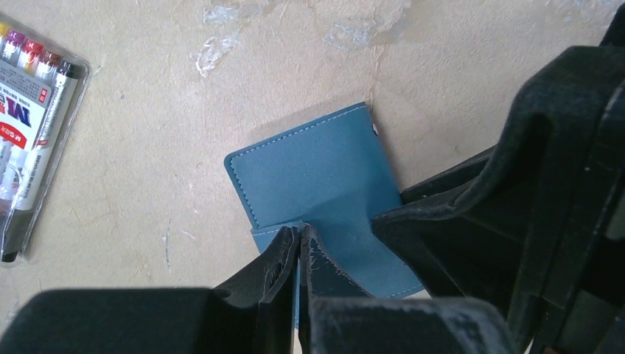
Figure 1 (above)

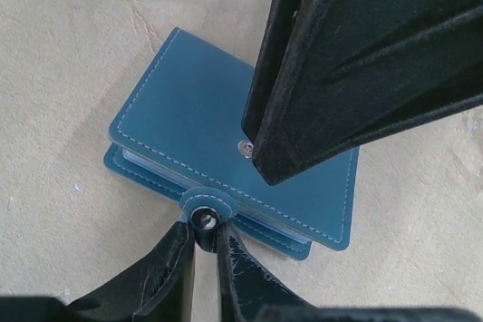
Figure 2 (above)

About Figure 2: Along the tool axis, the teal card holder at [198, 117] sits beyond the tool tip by 4 centimeters.
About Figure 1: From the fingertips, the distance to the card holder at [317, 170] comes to 3 centimeters.
